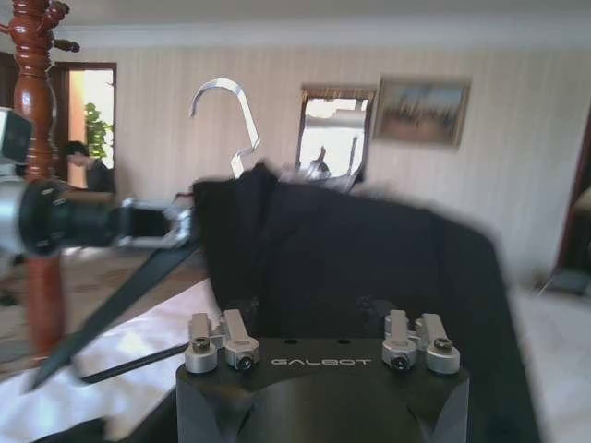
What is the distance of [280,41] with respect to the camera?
12.337ft

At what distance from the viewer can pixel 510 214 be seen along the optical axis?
3.339 metres

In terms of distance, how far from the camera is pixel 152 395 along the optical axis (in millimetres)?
733

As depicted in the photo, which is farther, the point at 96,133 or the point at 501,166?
the point at 96,133

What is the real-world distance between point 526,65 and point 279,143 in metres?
2.386

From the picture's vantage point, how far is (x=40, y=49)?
2.823 ft

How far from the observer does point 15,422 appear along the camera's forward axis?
623 mm

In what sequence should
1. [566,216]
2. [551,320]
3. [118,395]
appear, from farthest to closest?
[566,216] → [551,320] → [118,395]

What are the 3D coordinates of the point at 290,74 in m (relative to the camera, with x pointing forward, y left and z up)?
(3.770, 0.011, 1.571)

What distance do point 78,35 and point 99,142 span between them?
1325mm

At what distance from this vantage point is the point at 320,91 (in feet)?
11.928

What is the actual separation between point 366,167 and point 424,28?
1387mm

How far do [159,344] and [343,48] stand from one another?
348.9cm

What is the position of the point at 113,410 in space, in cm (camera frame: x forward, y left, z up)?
(68.0, 33.9, -35.5)

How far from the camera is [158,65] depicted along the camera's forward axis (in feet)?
13.839

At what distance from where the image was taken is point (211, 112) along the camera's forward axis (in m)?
4.084

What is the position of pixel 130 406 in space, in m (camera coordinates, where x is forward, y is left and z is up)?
(0.697, 0.313, -0.356)

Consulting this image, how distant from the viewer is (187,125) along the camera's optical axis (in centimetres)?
419.7

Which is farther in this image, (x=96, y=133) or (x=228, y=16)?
(x=96, y=133)

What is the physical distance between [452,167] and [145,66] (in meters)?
3.638

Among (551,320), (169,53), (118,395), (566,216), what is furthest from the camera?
(169,53)

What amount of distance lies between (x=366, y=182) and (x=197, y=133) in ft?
6.607
